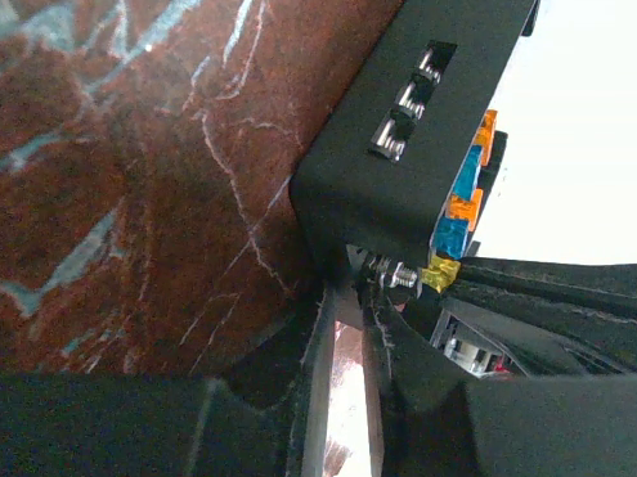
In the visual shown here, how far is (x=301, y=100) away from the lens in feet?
0.330

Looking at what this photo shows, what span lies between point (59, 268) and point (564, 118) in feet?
2.375

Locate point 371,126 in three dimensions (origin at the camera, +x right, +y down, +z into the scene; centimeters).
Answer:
(1.2, -2.4, 10.9)

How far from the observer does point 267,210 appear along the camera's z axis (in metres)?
0.103

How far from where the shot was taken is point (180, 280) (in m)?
0.084

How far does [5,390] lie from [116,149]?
35 millimetres

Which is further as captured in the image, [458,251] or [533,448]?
[458,251]

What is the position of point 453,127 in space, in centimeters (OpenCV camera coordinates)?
(2.9, -2.4, 10.5)

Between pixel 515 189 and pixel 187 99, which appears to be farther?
pixel 515 189

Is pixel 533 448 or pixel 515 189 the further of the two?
pixel 515 189

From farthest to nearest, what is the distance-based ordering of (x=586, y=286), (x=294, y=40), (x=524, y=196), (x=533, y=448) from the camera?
1. (x=524, y=196)
2. (x=586, y=286)
3. (x=294, y=40)
4. (x=533, y=448)

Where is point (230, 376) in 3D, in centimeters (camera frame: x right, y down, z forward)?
(-1.4, 2.2, 8.2)

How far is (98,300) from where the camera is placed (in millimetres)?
69

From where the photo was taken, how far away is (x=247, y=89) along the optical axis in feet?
0.272

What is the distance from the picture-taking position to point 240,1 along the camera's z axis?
0.074m

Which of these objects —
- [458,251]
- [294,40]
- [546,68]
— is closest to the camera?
[294,40]

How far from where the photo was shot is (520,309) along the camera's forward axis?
0.426 ft

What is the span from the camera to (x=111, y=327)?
7.3 centimetres

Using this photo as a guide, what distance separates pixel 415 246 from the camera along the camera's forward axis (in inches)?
3.99

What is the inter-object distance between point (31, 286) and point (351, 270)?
0.080 metres

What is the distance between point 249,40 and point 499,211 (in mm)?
765

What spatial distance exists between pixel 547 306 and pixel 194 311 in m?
0.088

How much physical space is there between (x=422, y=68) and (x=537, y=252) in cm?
74.9
